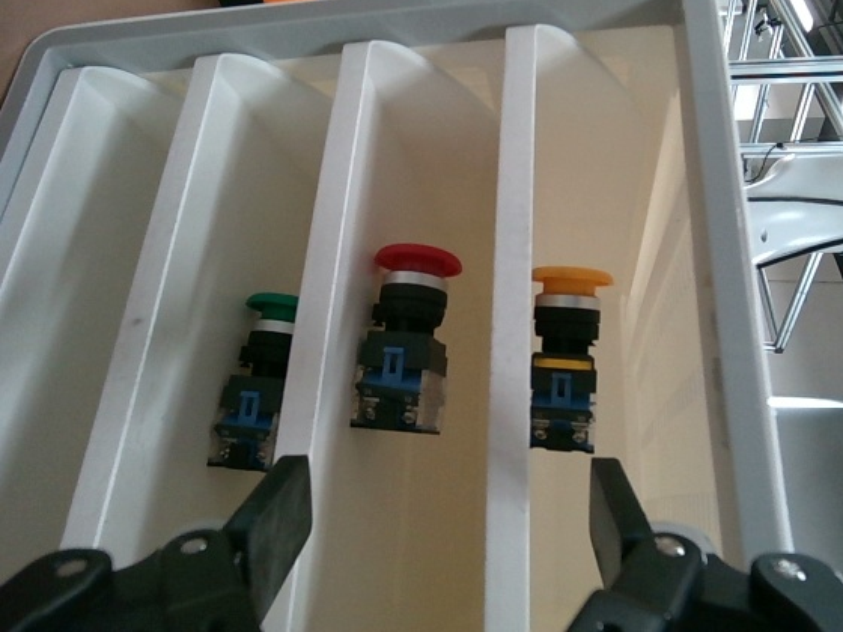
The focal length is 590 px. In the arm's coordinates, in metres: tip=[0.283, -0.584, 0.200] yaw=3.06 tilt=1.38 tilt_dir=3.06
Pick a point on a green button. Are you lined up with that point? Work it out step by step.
Green button: pixel (261, 385)
Spot straight below the gripper: (449, 497)
Offset right in the image ≈ 0.070 m, ignoring height (the point only appears left of the landing spot because of the viewpoint)
Offset up in the image ≈ 0.009 m
Image right, in the arm's axes = (cos(yaw), sin(yaw)) = (cos(3.06), sin(3.06)) = (-0.997, 0.082)
Image up, in the arm's axes = (-sin(yaw), cos(yaw)) = (-0.082, -0.997)
Move = offset right × image right + offset up × image up = 0.070 × (-0.997, 0.082) + 0.009 × (-0.082, -0.997) = (-0.071, -0.003) m
New position = tip + move = (0.283, -0.584) + (-0.071, -0.003) = (0.212, -0.587) m
Length of the move = √((-0.071)² + (-0.003)²) = 0.071 m
Lined up (within 0.02 m)? 0.071 ≥ 0.02, so no
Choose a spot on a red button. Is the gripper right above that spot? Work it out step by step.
Red button: pixel (408, 346)
Spot straight below the gripper: (449, 497)
Offset right in the image ≈ 0.072 m, ignoring height (the point only appears left of the landing spot because of the viewpoint)
Offset up in the image ≈ 0.027 m
Image right, in the arm's axes = (cos(yaw), sin(yaw)) = (cos(3.06), sin(3.06)) = (-0.997, 0.082)
Image up, in the arm's axes = (-sin(yaw), cos(yaw)) = (-0.082, -0.997)
Move = offset right × image right + offset up × image up = 0.072 × (-0.997, 0.082) + 0.027 × (-0.082, -0.997) = (-0.074, -0.021) m
New position = tip + move = (0.283, -0.584) + (-0.074, -0.021) = (0.209, -0.605) m
Length of the move = √((-0.074)² + (-0.021)²) = 0.077 m
Lined up (within 0.02 m)? 0.077 ≥ 0.02, so no
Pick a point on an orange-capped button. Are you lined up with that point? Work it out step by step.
Orange-capped button: pixel (569, 346)
Spot straight below the gripper: (449, 497)
Offset right in the image ≈ 0.099 m
Offset up in the image ≈ 0.023 m
Image right, in the arm's axes = (cos(yaw), sin(yaw)) = (cos(3.06), sin(3.06)) = (-0.997, 0.082)
Image up, in the arm's axes = (-sin(yaw), cos(yaw)) = (-0.082, -0.997)
Move = offset right × image right + offset up × image up = 0.099 × (-0.997, 0.082) + 0.023 × (-0.082, -0.997) = (-0.101, -0.015) m
New position = tip + move = (0.283, -0.584) + (-0.101, -0.015) = (0.182, -0.599) m
Length of the move = √((-0.101)² + (-0.015)²) = 0.102 m
Lined up (within 0.02 m)? 0.102 ≥ 0.02, so no
